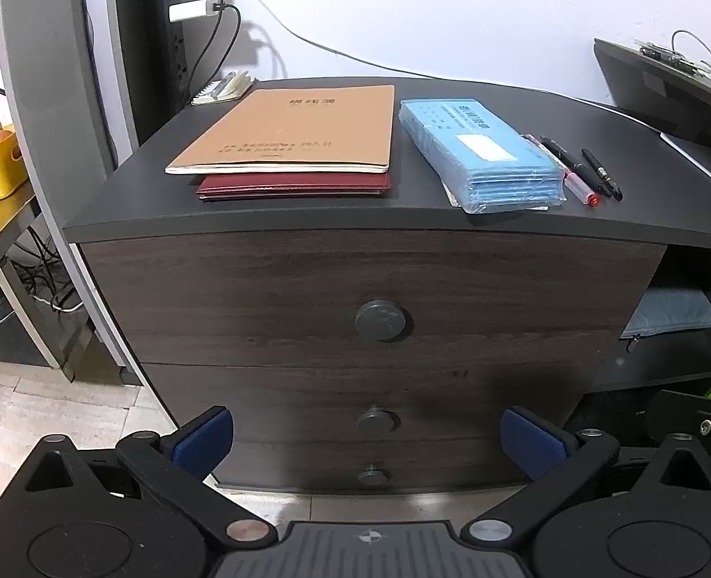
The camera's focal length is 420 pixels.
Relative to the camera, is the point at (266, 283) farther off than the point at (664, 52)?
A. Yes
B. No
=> B.
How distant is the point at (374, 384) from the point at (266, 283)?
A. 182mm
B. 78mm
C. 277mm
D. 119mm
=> A.
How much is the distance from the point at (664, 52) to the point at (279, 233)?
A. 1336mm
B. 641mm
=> B.
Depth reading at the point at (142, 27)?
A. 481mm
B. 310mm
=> A.
